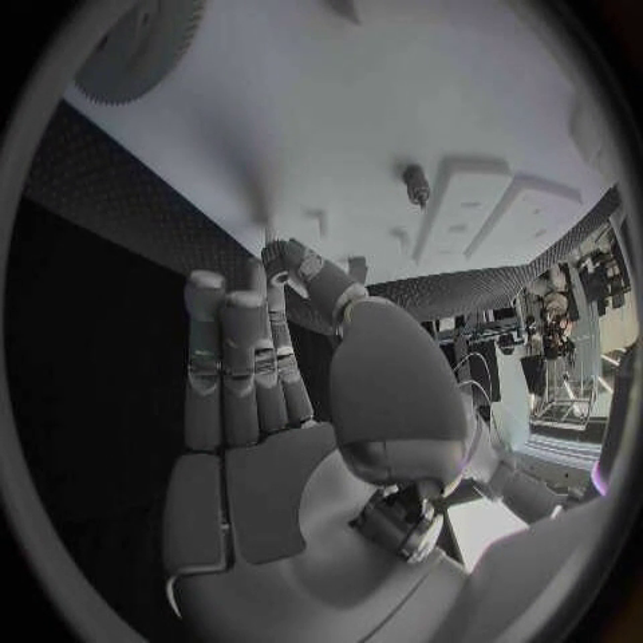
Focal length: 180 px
The distance from the camera to the spot at <391, 228> is 0.135 meters.
Between the spot at <295, 206> and the spot at <197, 253>, the one more in the foreground is the spot at <295, 206>.
The photo places the spot at <181, 192> at a depth of 0.082 meters.
For the spot at <433, 204> versus the spot at <311, 130>, the deeper object is the spot at <433, 204>.
